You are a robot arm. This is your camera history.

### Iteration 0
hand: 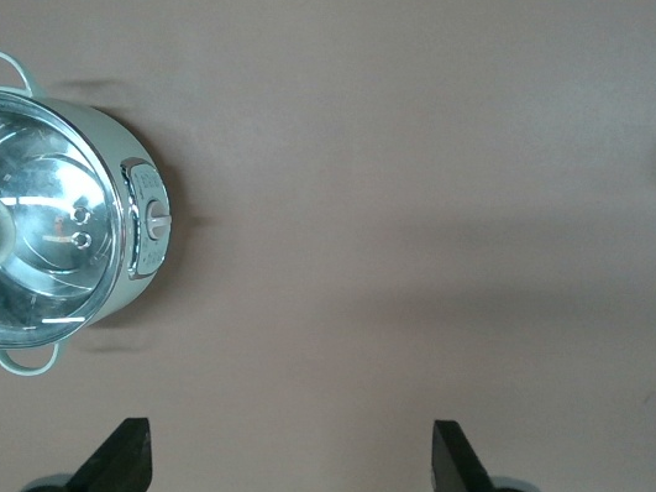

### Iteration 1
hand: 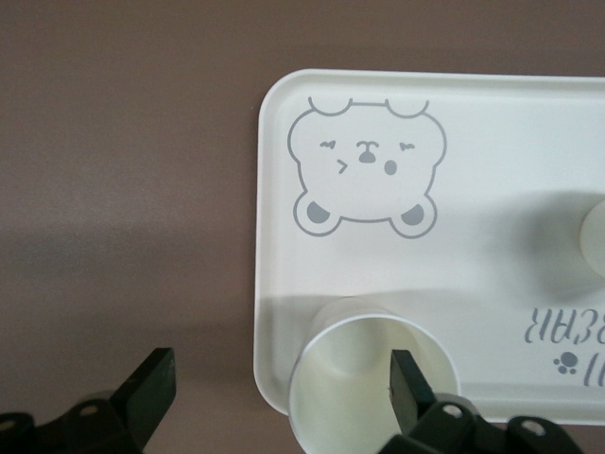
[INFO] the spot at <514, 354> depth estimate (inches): 9.6
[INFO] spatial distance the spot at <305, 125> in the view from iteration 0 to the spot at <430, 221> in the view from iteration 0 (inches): 7.2
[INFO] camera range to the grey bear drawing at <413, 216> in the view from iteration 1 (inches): 9.5
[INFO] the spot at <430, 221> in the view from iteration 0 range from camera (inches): 22.2
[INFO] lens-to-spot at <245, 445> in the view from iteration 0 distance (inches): 24.2
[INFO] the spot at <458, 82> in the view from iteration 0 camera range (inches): 21.3
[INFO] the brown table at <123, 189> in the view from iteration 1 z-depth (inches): 9.6
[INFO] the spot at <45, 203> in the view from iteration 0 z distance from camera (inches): 19.3
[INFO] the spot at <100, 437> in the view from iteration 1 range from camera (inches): 3.5
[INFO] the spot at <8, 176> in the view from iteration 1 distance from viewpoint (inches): 9.6
